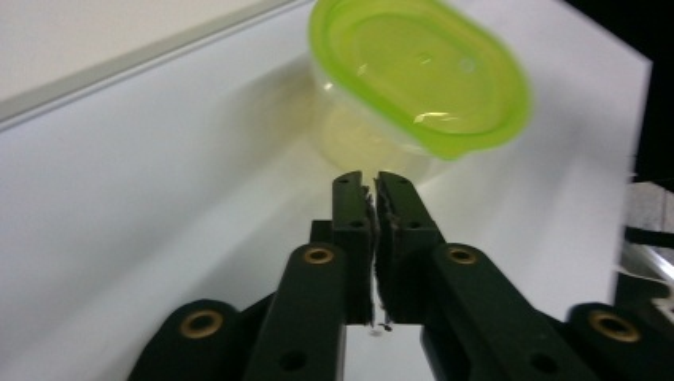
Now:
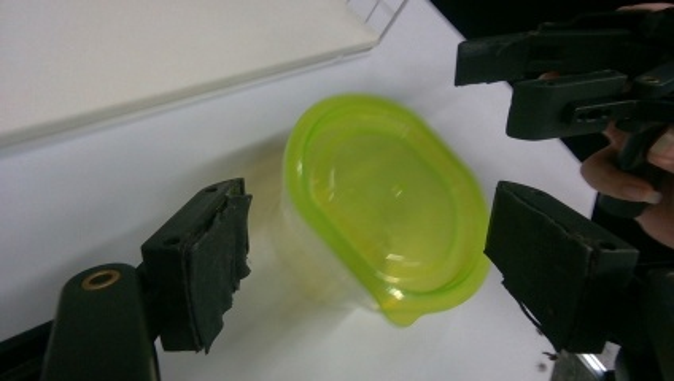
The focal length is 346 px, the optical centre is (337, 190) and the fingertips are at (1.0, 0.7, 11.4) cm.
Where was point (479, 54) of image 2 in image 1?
out of view
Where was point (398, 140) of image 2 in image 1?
[414, 20]
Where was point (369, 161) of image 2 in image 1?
[391, 41]
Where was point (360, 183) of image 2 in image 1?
[386, 57]
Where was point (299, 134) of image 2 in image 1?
[316, 22]
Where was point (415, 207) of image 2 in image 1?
[445, 70]
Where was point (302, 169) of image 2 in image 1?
[329, 50]
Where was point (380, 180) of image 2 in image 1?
[405, 53]
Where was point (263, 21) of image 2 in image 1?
out of view
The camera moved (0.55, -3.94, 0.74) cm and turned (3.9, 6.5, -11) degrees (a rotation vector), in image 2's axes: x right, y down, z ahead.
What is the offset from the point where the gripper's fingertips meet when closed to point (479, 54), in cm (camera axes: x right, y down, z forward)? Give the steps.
Same point in image 1: out of view, so can't triangulate
Depth ≈ 19.0 cm
Right of the camera = (x − centre x) × depth / focal length = (479 − 337) × 19.0 / 346 = 7.8 cm
Down from the camera = (y − centre y) × depth / focal length = (54 − 190) × 19.0 / 346 = -7.5 cm
Offset = (right, down, depth) − fingertips = (7.8, -7.5, 19.0) − (1.0, 0.7, 11.4) = (6.8, -8.2, 7.6) cm
If I closed now, would that point be between the fingertips? no
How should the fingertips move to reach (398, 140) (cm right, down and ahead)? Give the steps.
Same point in image 1: (414, 20)
Lens distortion: small
With the camera's turn undone = (414, 20) rotated by (-3.9, -6.5, 11) degrees = (399, 65)
Parallax in y = 65 − 140 = -75 px
Pixels from centre = 65 − 190 = -125 px
Depth = (focal length × move down − pixels from centre × move ahead) / parallax = (346 × (-3.94) − (-125) × 0.74) / (-75) = (-1363.24 − (-92.5)) / (-75) = -1270.74 / (-75) = 16.9 cm
Right of the camera = (x − centre x) × depth / focal length = (398 − 337) × 16.9 / 346 = 3.0 cm
Down from the camera = (y − centre y) × depth / focal length = (140 − 190) × 16.9 / 346 = -2.4 cm
Offset = (right, down, depth) − fingertips = (3.0, -2.4, 16.9) − (1.0, 0.7, 11.4) = (2.0, -3.1, 5.5) cm
If I closed now, would that point be between the fingertips? no
